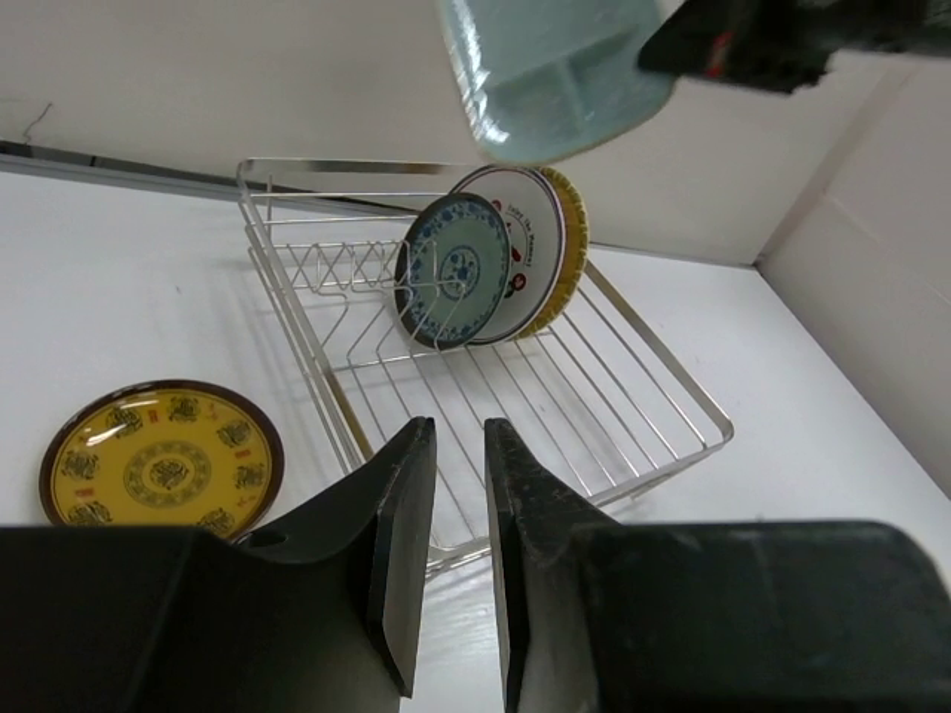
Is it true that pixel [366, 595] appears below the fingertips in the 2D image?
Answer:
yes
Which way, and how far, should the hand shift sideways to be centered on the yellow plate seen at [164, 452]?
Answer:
left 224 mm
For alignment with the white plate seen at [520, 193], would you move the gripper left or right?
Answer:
right
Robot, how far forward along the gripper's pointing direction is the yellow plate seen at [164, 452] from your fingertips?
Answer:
approximately 134 mm
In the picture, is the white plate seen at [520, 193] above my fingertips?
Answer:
yes
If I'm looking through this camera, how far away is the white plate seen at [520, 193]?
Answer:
approximately 547 mm
